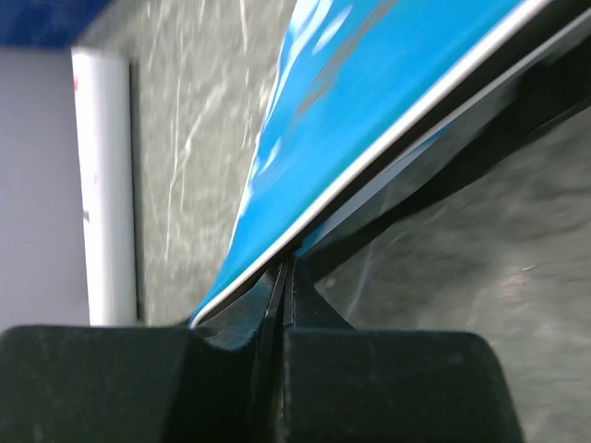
Can you tell if the point at (x=200, y=399) is more than 8 cm away from the camera?
No

Which one is more in the foreground, the point at (x=175, y=83) or the point at (x=32, y=263)?
The point at (x=175, y=83)

Could you estimate how far the point at (x=82, y=163) is from the camera? In centimeters, please.
47.6 cm

Say which is more distant from the camera: the point at (x=209, y=149) or the point at (x=46, y=192).
The point at (x=46, y=192)

